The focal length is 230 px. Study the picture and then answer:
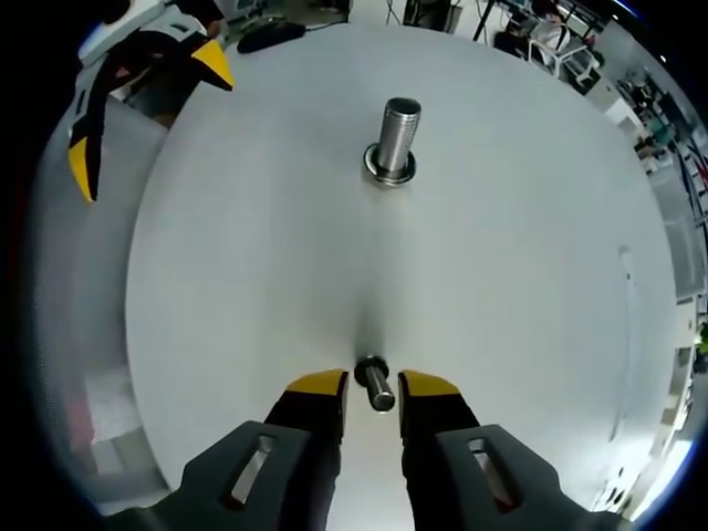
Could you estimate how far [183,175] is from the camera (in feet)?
0.530

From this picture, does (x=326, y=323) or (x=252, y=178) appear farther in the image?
(x=252, y=178)

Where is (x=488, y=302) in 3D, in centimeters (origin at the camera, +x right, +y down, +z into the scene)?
(8.8, 2.3, 14.7)

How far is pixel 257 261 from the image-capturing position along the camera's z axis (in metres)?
0.147

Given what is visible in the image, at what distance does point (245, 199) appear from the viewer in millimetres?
156

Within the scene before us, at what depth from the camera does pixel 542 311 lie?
5.81 inches

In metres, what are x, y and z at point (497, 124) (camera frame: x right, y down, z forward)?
(0.147, -0.158, 0.189)

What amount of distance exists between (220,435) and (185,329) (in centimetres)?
8.5

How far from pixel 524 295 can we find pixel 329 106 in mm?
235

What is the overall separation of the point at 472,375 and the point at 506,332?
40mm

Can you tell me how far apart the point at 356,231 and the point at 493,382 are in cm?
14.5

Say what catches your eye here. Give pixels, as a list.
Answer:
- broader steel ring [388, 167]

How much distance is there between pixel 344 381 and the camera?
9.5 centimetres

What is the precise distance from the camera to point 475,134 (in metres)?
0.181

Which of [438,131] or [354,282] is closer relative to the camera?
[354,282]

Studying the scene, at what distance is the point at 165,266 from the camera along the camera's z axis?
0.469ft

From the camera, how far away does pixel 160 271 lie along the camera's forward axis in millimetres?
142
